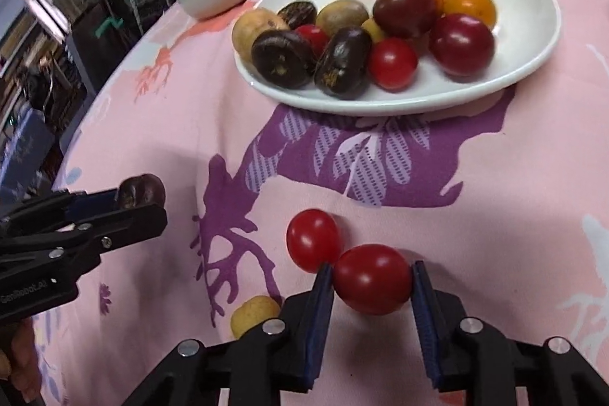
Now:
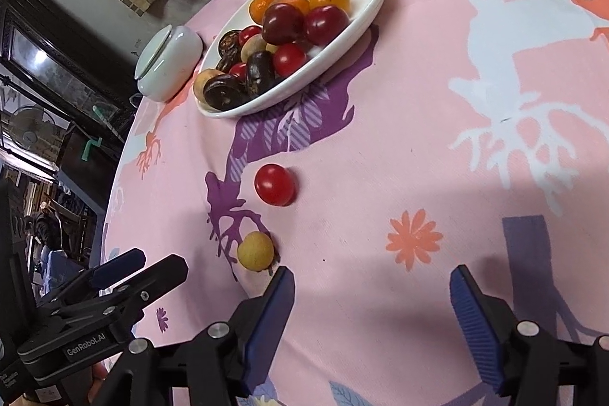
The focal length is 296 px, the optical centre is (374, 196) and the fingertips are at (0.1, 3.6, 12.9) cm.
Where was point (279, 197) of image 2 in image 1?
[315, 263]
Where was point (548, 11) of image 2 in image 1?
out of view
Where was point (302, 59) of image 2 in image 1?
[413, 72]
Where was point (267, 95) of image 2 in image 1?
[347, 104]
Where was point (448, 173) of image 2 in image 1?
[542, 334]
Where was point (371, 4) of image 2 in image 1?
[539, 56]
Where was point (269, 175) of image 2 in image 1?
[314, 228]
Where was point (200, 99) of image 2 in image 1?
[240, 47]
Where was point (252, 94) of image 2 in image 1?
[323, 84]
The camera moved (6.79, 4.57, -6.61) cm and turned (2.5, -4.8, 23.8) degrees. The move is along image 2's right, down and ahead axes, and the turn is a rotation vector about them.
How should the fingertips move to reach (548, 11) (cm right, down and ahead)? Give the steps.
Match in image 1: out of view, so can't triangulate
Estimated depth ≈ 16.2 cm
Right of the camera ≈ 13.1 cm
Down from the camera ≈ -13.9 cm
Offset = (right, down, depth) − fingertips = (13.1, -13.9, 16.2) − (0.1, 3.6, 12.9) = (13.0, -17.5, 3.3) cm
Between the fingers? no
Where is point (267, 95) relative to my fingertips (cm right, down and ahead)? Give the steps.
Match in image 1: (347, 104)
Lens distortion: too large to triangulate
Estimated depth ≈ 20.9 cm
Right of the camera ≈ -8.2 cm
Down from the camera ≈ -7.8 cm
Offset = (right, down, depth) − fingertips = (-8.2, -7.8, 20.9) − (0.1, 3.6, 12.9) = (-8.3, -11.4, 8.0) cm
Between the fingers? no
